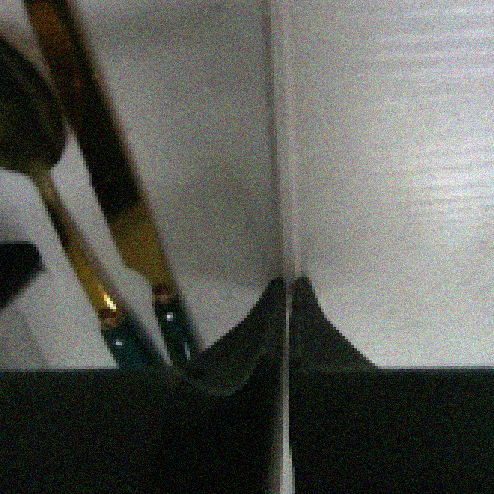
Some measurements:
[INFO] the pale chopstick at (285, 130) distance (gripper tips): 54 mm
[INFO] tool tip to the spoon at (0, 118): 97 mm
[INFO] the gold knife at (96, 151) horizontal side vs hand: Left
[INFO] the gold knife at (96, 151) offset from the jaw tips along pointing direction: 18 mm
